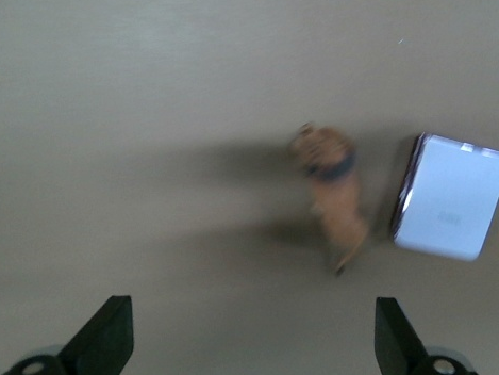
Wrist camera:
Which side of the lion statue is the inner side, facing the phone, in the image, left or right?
Right.
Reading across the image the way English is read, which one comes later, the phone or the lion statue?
The phone.
